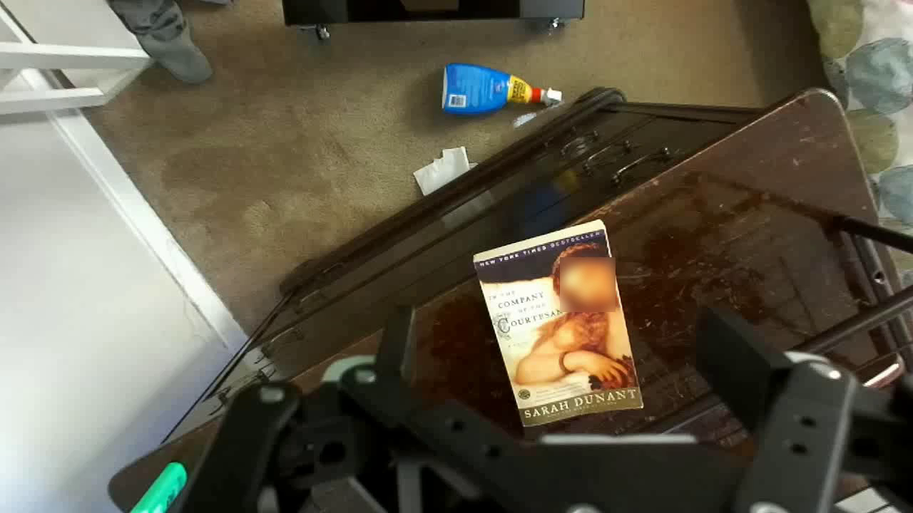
what is distance of the book at x=563, y=385 to the camera
1) 41.1 centimetres
2) 28.8 centimetres
3) 84.1 centimetres
4) 58.8 centimetres
Answer: 4) 58.8 centimetres
Is the breadth of the book at x=563, y=385 smaller than 9 centimetres?
1) Yes
2) No
Answer: 2) No
